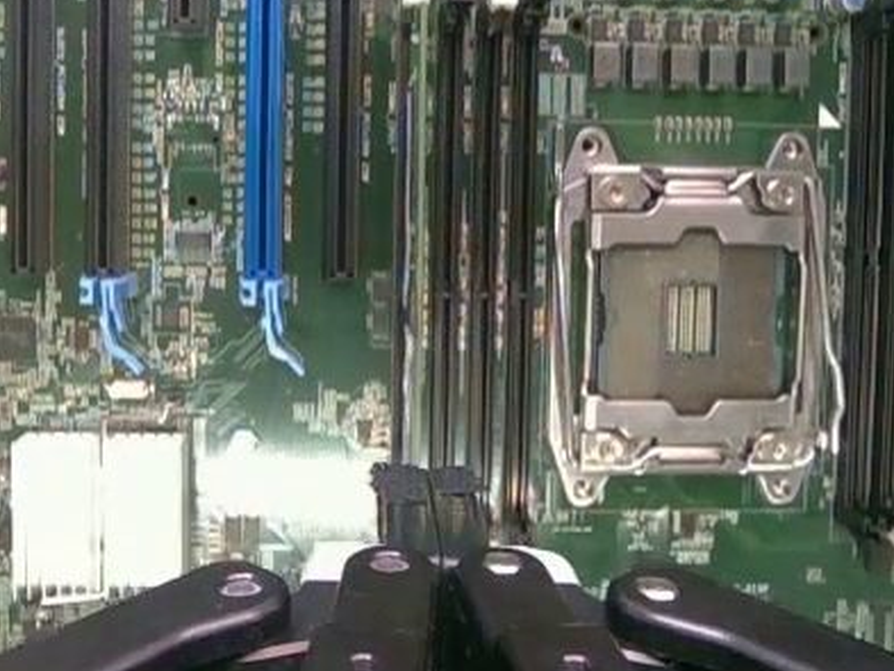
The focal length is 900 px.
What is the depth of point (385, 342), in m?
0.24
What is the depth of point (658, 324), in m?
0.25
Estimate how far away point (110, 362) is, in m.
0.24
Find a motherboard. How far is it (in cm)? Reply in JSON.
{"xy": [524, 123], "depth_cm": 24.3}
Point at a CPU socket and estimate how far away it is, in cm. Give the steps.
Pixel: (692, 346)
Edge pixels: (696, 169), (696, 471)
Size in pixels = 471 − 169 = 302 px
Physical size ≈ 8.3 cm
Distance = focal length × physical size ÷ size in pixels = 900 × 8.3 ÷ 302 = 24.7 cm
